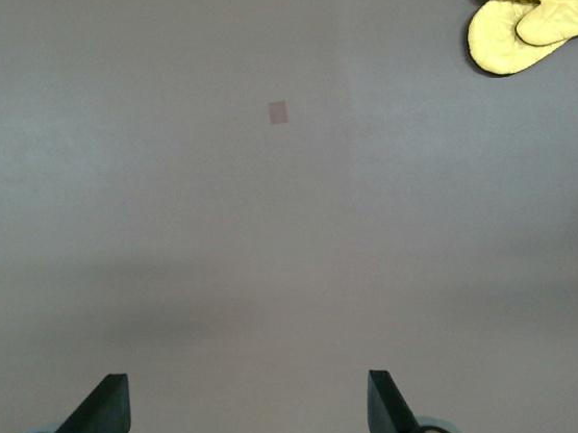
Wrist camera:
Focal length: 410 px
The 3D distance between point (562, 360) and the yellow oven mitt at (534, 20) comes to nineteen inches.
From where the picture was taken, point (46, 396) is about twenty-three inches away.
The Euclidean distance from point (259, 235) to point (46, 396) measures sixteen inches.
In the real scene, point (570, 415) and point (193, 226) are separated by twenty-four inches, point to point.
From the lens, point (193, 226) is about twenty-two inches away.
